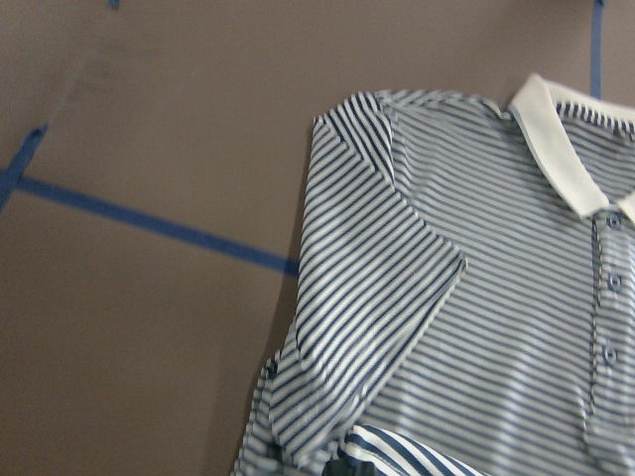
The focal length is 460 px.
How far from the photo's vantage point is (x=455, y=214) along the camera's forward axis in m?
0.33

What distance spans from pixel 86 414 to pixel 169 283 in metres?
0.08

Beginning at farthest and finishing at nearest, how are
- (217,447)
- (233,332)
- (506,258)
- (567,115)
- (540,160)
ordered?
1. (567,115)
2. (540,160)
3. (506,258)
4. (233,332)
5. (217,447)

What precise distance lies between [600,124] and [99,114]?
39.1 cm

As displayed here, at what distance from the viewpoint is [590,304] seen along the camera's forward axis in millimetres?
324

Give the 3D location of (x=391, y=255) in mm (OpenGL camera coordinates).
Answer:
(49, -10, -306)

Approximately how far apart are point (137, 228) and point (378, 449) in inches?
7.62

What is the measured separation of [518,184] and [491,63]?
0.380 feet

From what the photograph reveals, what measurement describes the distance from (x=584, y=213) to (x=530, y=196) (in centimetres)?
4.2

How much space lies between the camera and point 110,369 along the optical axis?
0.852 ft

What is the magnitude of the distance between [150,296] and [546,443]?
0.26 meters

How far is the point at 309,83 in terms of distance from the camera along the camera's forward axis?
1.150 feet

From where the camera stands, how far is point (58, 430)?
245 millimetres

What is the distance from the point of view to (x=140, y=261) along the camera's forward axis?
284 mm

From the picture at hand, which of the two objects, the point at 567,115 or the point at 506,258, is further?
the point at 567,115

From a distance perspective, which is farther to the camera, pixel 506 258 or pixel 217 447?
pixel 506 258

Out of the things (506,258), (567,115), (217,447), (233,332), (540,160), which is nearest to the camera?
(217,447)

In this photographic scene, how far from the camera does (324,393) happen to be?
26.4cm

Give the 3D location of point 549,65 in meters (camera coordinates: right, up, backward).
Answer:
(0.204, 0.154, -0.406)

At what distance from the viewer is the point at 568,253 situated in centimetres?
33.8

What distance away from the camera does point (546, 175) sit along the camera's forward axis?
1.159 ft

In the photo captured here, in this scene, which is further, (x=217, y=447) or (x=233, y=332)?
(x=233, y=332)

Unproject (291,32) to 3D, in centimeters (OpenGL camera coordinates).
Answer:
(-2.1, 16.5, -36.4)
